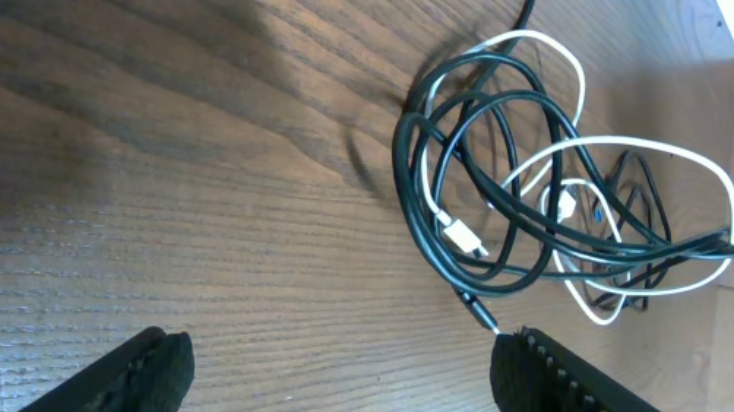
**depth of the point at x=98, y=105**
4.9 inches

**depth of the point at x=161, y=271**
5.6 inches

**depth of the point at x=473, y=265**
10.2 inches

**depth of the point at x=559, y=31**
12.8 inches

